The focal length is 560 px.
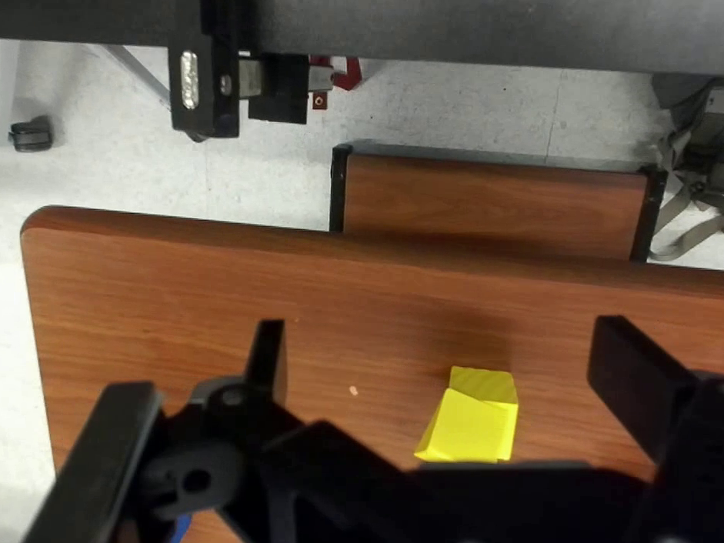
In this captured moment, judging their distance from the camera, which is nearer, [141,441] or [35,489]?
[141,441]

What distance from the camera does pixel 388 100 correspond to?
0.979 metres

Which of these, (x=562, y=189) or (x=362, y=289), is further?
(x=562, y=189)

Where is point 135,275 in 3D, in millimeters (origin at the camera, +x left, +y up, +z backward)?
(119, -2, -294)

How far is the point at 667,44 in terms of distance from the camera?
207 mm

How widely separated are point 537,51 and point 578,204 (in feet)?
2.404

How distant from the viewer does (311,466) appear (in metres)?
0.087

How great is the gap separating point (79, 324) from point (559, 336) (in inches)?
9.96

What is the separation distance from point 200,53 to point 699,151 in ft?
2.684

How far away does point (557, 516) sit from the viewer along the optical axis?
0.087 m

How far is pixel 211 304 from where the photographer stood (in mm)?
292

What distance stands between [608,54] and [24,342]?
1.363 meters

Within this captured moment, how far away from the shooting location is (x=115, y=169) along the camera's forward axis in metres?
1.077

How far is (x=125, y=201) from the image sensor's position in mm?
1093

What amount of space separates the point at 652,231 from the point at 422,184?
34.9cm

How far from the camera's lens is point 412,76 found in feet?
3.162

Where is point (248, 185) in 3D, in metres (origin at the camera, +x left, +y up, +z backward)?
(0.211, 0.160, -1.044)

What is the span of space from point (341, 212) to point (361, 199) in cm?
6.8

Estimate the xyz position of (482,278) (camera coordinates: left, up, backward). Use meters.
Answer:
(-0.056, -0.003, -0.265)

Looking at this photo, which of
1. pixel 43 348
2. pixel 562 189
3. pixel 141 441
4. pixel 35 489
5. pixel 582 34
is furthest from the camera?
pixel 35 489

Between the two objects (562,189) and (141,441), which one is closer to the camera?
(141,441)

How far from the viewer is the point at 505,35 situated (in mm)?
216

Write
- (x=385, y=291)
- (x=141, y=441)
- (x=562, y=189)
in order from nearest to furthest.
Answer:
(x=141, y=441)
(x=385, y=291)
(x=562, y=189)
